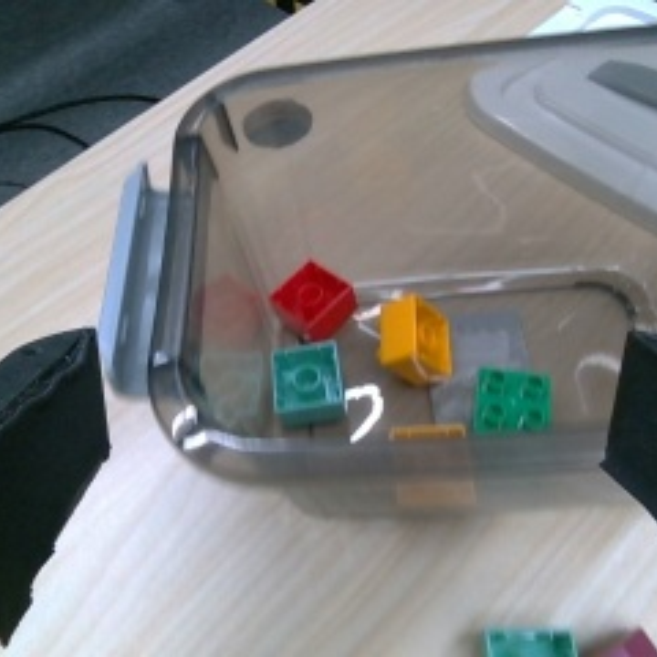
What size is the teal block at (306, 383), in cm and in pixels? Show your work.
Actual span ≈ 3.6 cm
Edges: (301, 347), (312, 423)
Span in the image = sqrt((312 - 301)^2 + (423 - 347)^2) = 77 px
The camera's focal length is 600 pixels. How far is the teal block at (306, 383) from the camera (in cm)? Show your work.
Distance = focal length * actual span / span in the image = 600 * 3.6 / 77 = 28.1 cm
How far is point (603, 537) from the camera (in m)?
0.25
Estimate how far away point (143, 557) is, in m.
0.27
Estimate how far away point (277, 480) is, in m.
0.15
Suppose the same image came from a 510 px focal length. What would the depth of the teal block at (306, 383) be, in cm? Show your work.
Distance = focal length * actual span / span in the image = 510 * 3.6 / 77 = 23.8 cm
